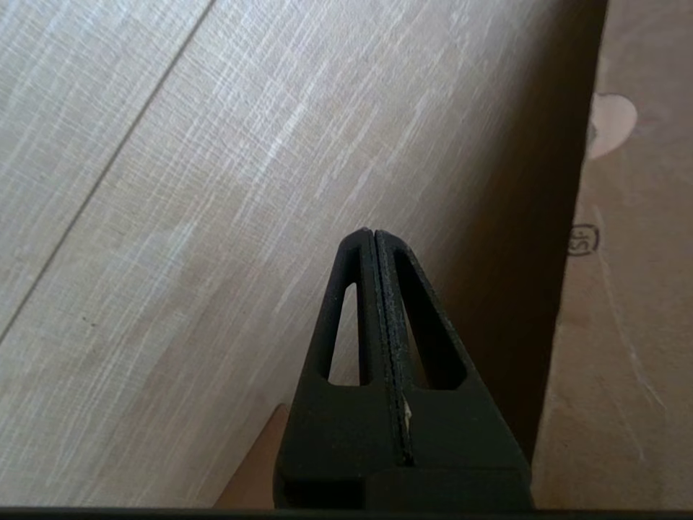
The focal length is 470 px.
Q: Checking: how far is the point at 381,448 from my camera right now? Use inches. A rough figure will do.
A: about 3 inches
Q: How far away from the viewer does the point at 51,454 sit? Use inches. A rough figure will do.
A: about 7 inches
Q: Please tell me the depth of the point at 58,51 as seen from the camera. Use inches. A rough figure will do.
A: about 6 inches
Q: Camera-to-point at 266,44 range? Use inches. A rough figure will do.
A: about 7 inches
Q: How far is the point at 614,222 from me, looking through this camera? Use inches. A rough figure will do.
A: about 6 inches
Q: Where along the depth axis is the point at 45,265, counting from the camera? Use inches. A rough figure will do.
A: about 6 inches
